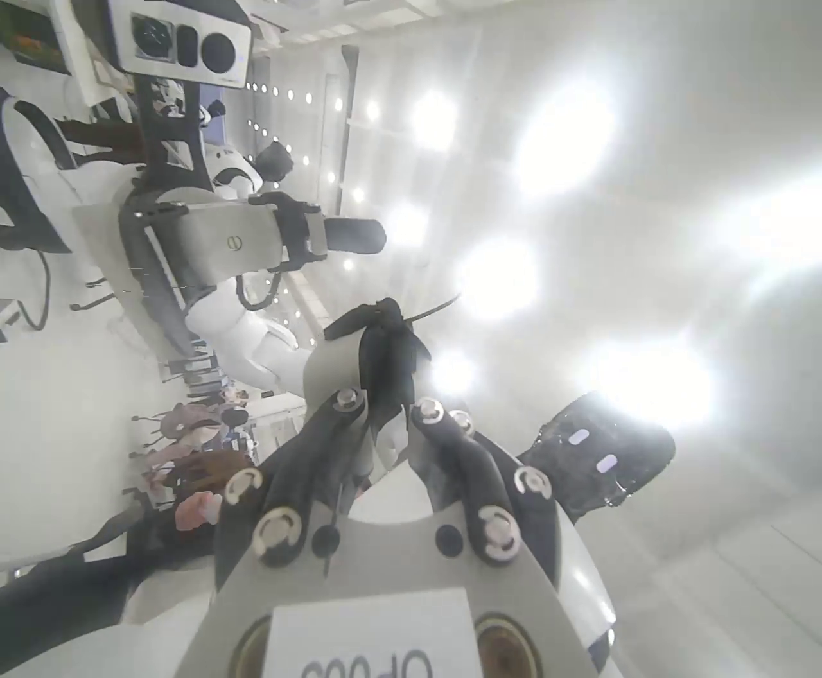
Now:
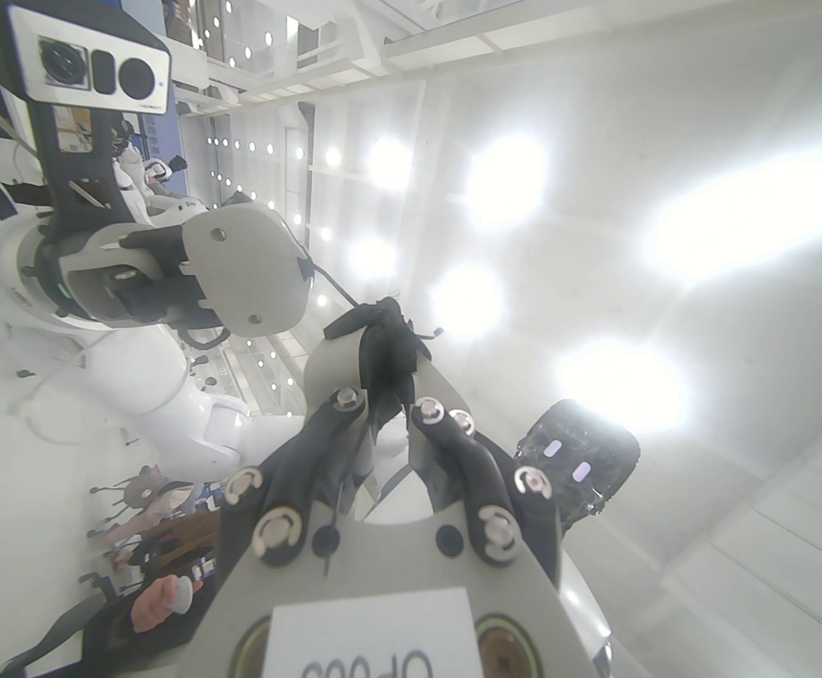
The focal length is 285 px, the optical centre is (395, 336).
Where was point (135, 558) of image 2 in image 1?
[169, 480]
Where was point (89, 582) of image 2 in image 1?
[131, 494]
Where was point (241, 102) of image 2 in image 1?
[282, 43]
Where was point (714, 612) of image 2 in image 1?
[704, 612]
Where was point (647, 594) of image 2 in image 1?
[638, 585]
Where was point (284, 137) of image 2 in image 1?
[324, 85]
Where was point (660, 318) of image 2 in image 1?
[709, 317]
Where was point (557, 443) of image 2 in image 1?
[584, 432]
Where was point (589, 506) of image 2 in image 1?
[607, 499]
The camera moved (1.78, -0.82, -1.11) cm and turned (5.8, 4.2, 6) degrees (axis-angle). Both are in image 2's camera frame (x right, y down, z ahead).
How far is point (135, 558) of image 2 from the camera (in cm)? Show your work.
In image 1: (169, 480)
Lens distortion: small
With the camera's turn undone = (169, 480) rotated by (-5.8, -4.2, -6) degrees = (136, 557)
Shift in x = 136 - 135 = 1 px, too small to triangulate
Estimated depth ≈ 262.3 cm
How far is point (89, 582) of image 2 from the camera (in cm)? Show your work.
In image 1: (131, 494)
Lens distortion: small
With the camera's turn undone = (131, 494) rotated by (-5.8, -4.2, -6) degrees = (90, 582)
Shift in x = 90 - 89 = 1 px, too small to triangulate
Estimated depth ≈ 240.9 cm
